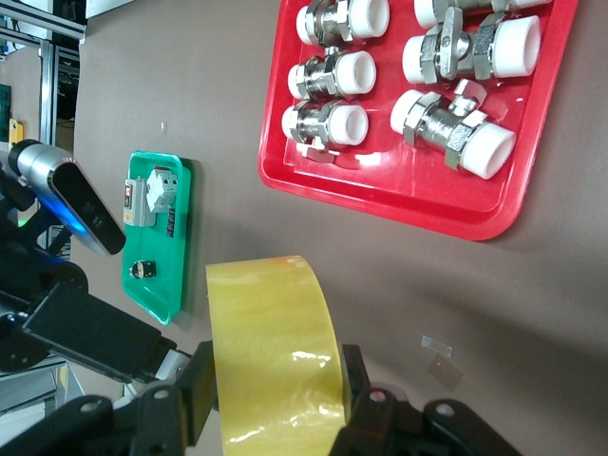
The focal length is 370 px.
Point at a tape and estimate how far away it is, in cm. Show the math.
Pixel: (275, 349)
Endpoints: (216, 364), (338, 352)
Apparent span = √((338 − 216)² + (364 − 352)²) = 123 px
Physical span ≈ 4.7 cm
Distance = focal length × physical span / apparent span = 370 × 4.7 / 123 = 14.1 cm
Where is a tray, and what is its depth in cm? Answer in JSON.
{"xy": [383, 178], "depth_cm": 39.4}
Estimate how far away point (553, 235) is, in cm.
28.8
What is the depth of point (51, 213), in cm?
31.5
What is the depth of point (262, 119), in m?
0.541
